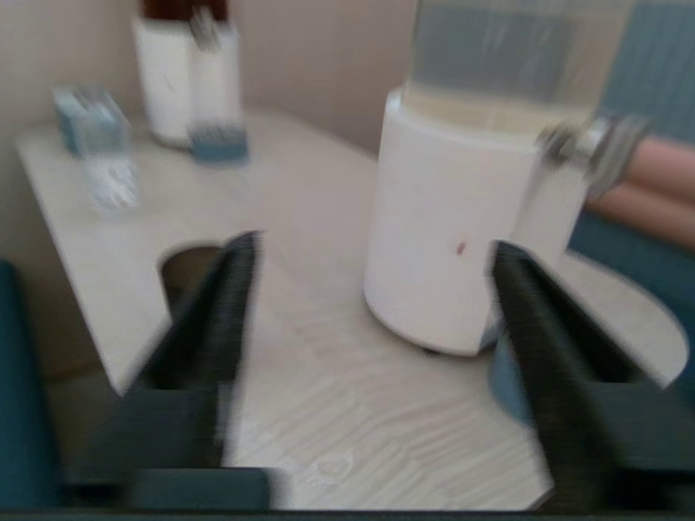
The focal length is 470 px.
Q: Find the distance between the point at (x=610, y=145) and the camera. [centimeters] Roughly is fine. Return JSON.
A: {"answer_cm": 36}
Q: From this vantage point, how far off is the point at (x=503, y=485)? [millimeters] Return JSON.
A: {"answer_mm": 395}
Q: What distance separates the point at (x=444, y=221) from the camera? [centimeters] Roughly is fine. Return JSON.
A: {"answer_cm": 44}
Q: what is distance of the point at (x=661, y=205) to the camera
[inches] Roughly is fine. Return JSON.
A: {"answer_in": 47}
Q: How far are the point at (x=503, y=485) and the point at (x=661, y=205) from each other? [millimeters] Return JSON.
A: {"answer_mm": 1070}
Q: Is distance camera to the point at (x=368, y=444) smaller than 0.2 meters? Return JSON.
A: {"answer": false}
